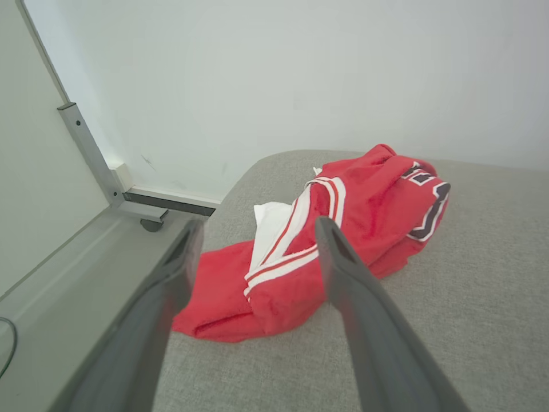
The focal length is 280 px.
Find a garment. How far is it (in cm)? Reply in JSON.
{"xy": [380, 192], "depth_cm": 21.3}
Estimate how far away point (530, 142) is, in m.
0.446
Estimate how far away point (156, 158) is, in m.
0.804
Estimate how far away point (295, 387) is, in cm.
18.1
